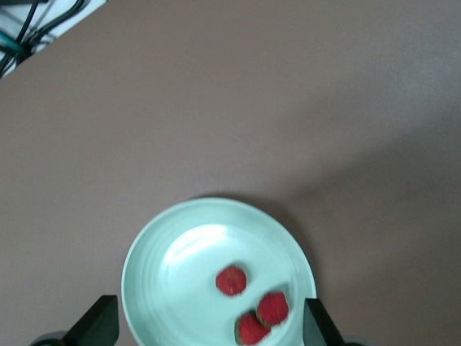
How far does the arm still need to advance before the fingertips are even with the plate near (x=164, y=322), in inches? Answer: Around 6.7in.
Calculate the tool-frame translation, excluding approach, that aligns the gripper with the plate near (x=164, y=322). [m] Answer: Left by 0.063m, down by 0.091m.
